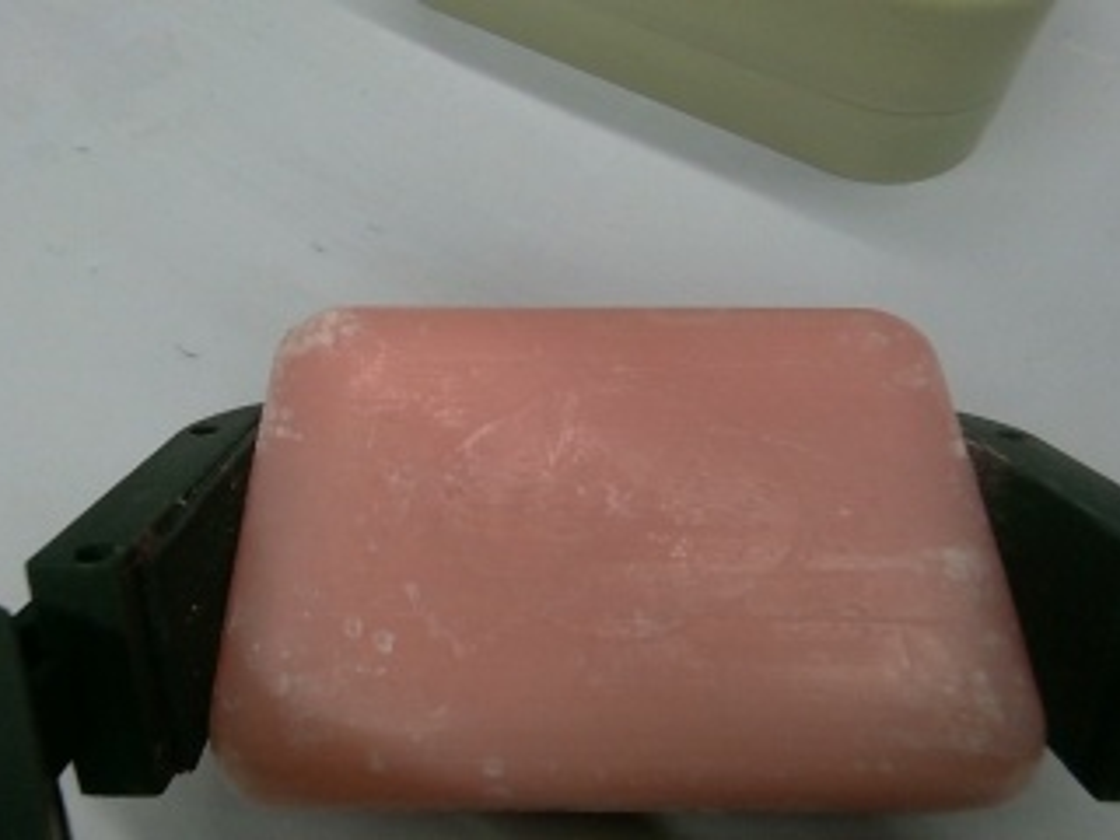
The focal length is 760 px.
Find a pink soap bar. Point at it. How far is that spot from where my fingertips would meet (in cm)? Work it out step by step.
Where the fingertips would meet: pixel (591, 464), depth ≈ 11.2 cm
Pink soap bar: pixel (621, 586), depth ≈ 6.8 cm
Ahead = object depth − fingertip depth = 6.8 − 11.2 = -4.4 cm
Right of the fingertips ≈ -0.1 cm
Down from the fingertips ≈ 0.8 cm
Straight-line distance = √(ahead² + right² + down²) = √((-4.4)² + (-0.1)² + 0.8²) = 4.5 cm
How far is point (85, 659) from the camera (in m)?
0.064
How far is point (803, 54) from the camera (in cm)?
12.0
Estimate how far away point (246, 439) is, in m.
0.085
